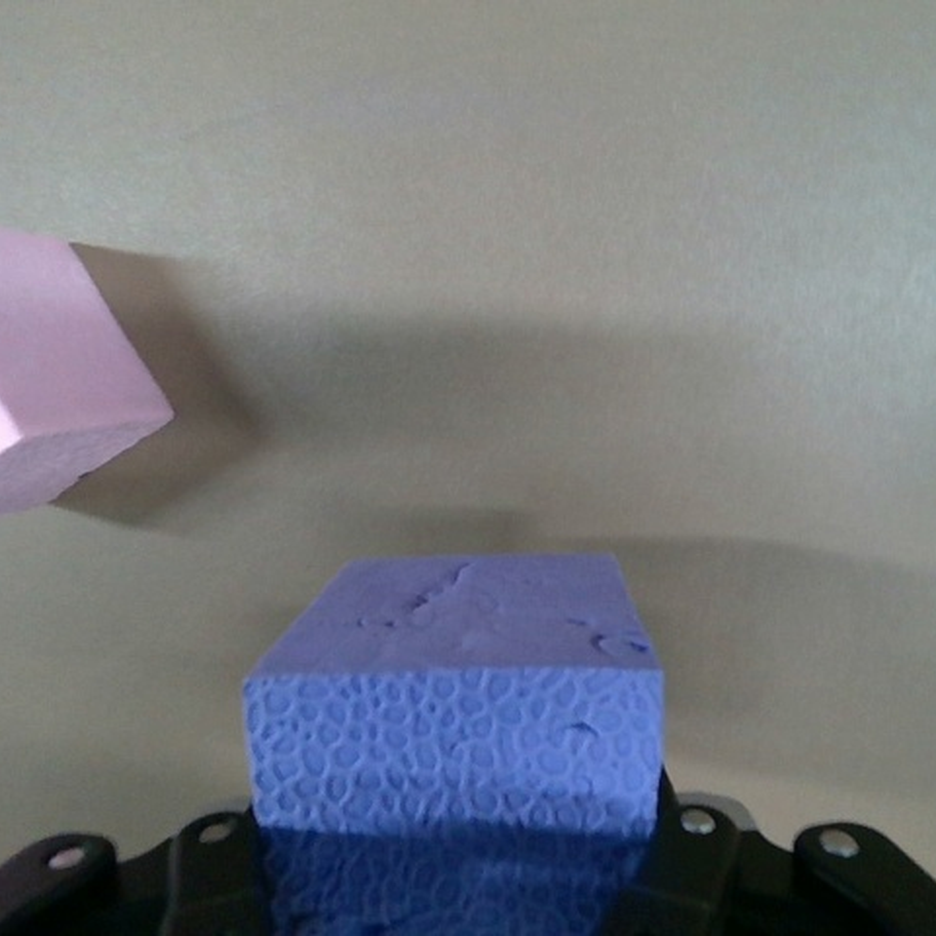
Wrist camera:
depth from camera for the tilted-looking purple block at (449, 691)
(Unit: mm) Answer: 106 millimetres
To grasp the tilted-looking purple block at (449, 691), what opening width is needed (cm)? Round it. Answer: 6 centimetres
